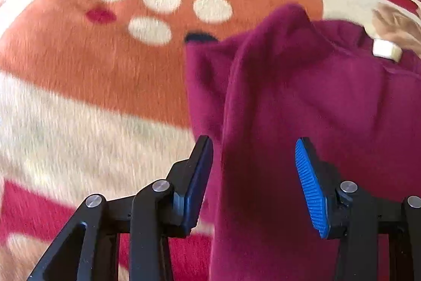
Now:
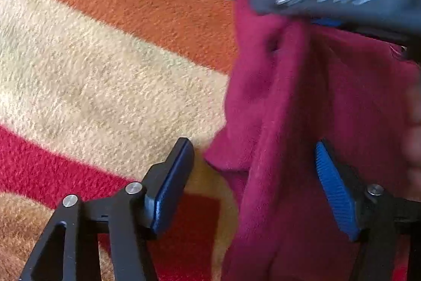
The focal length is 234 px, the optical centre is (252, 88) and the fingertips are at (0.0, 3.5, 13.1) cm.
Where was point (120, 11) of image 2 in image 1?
[114, 97]
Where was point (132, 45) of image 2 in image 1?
[128, 125]
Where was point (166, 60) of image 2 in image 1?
[158, 133]
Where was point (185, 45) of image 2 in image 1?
[170, 115]
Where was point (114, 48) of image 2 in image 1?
[116, 130]
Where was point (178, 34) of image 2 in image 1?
[164, 106]
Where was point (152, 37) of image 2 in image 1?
[143, 115]
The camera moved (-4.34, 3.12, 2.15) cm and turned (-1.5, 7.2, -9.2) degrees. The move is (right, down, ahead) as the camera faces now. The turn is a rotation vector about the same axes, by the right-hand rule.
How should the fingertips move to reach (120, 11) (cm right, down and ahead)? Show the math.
Match in image 1: (114, 97)
Lens distortion: too large to triangulate
Estimated depth ≈ 12.0 cm
Right of the camera ≈ -8.1 cm
Down from the camera ≈ -4.6 cm
From the fingertips = (right, down, depth) - fingertips = (-8.1, -4.6, 12.0) - (0.0, 3.5, 13.1) = (-8.1, -8.1, -1.1) cm
Would closing now pinch that exact spot? no
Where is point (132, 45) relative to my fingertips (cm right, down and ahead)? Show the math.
Match in image 1: (128, 125)
Lens distortion: too large to triangulate
Estimated depth ≈ 11.9 cm
Right of the camera ≈ -6.9 cm
Down from the camera ≈ -2.4 cm
From the fingertips = (right, down, depth) - fingertips = (-6.9, -2.4, 11.9) - (0.0, 3.5, 13.1) = (-6.9, -5.9, -1.2) cm
Would closing now pinch that exact spot? no
